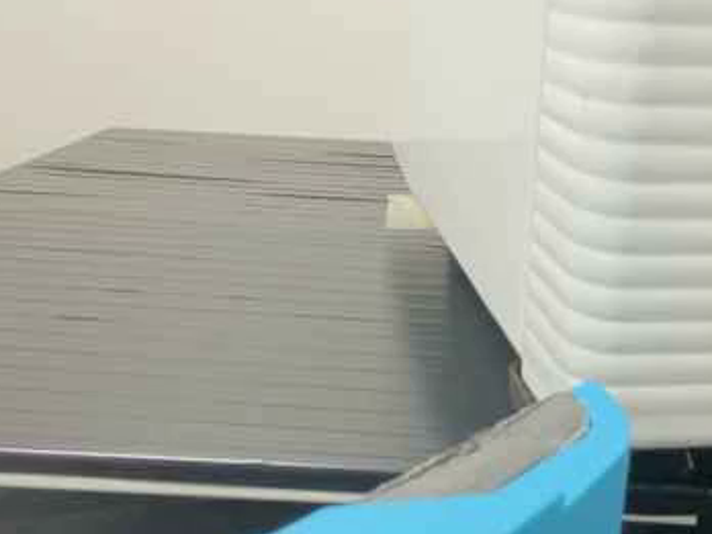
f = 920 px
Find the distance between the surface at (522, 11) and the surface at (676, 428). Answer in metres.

0.118 m

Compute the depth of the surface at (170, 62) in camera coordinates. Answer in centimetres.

108.4 cm

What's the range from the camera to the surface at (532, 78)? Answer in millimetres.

238 mm

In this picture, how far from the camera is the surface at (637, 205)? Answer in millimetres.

197 mm

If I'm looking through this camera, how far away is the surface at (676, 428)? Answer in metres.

0.213 m

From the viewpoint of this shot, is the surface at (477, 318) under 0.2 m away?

nope

